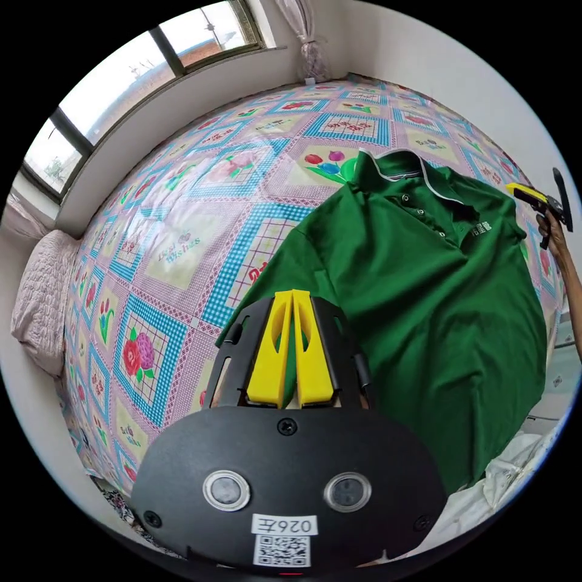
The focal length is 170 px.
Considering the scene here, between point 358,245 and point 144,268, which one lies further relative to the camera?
point 144,268

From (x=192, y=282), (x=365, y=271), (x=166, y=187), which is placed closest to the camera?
(x=365, y=271)

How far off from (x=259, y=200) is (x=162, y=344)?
1.150 feet

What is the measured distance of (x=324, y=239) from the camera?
265mm

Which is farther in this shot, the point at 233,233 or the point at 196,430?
the point at 233,233

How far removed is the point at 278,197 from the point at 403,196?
240 mm

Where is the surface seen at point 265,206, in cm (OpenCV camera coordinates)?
(-5.7, -17.3, 30.3)

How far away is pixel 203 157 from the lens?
0.429 metres

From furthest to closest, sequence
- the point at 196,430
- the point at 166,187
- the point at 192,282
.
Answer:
the point at 166,187 → the point at 192,282 → the point at 196,430

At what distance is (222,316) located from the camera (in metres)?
0.263

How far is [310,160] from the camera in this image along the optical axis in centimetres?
32.5

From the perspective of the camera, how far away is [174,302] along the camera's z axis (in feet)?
0.946

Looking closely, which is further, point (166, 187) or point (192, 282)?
point (166, 187)

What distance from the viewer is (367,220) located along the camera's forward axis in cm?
24.9

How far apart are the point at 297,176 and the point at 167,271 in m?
0.353

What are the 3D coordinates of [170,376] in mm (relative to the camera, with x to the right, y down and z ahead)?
(-238, 153, 252)

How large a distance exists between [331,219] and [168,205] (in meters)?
0.473

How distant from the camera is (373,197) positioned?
0.854 ft

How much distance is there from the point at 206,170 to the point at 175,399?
1.966 feet

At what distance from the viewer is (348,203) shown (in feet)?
0.854

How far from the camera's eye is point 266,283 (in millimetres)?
266

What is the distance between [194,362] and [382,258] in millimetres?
345

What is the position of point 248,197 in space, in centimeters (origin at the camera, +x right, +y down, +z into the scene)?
(-9.8, -20.8, 32.1)
